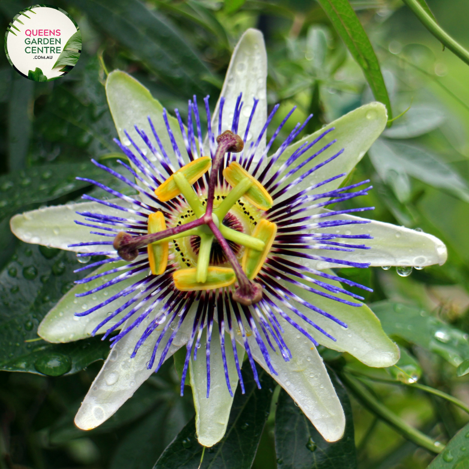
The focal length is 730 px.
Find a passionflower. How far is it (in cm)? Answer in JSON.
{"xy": [224, 251], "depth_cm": 14.8}
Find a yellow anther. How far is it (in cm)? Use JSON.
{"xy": [210, 282], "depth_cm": 14.9}
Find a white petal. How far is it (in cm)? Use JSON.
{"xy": [386, 245], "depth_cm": 15.1}
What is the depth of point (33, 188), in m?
0.172
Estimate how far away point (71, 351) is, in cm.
15.6
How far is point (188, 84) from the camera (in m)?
0.185
